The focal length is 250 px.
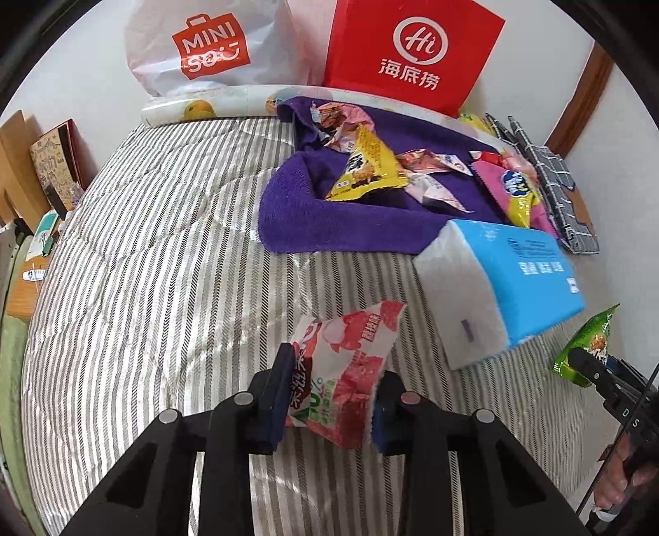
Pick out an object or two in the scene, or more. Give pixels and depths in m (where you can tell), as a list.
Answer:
- yellow packet [367, 169]: 0.171 m
- purple towel [354, 219]: 0.158 m
- tissue pack [507, 285]: 0.118 m
- red pouch [346, 367]: 0.095 m
- striped bed [136, 264]: 0.149 m
- red bag [412, 50]

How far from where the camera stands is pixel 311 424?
10.1 cm

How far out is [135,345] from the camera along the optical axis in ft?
0.405

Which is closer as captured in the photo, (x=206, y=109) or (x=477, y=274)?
(x=477, y=274)

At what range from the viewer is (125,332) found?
125 mm

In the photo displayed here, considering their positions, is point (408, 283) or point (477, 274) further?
point (408, 283)

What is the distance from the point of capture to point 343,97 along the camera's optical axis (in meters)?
0.256

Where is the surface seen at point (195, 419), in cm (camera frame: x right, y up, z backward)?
(-4.4, -4.5, -6.9)

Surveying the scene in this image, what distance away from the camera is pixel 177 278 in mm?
149

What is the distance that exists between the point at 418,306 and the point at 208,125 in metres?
0.320

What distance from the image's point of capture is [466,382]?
0.147 meters

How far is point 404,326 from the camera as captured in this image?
16.1 cm

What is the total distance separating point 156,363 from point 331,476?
11.9cm

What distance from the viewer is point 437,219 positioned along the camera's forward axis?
0.162 metres

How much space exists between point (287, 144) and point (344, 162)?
0.069 m

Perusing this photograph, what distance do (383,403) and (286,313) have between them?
0.297 ft

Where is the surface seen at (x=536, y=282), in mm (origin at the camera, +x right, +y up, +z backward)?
(141, 3, -126)

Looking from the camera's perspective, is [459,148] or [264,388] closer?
[264,388]
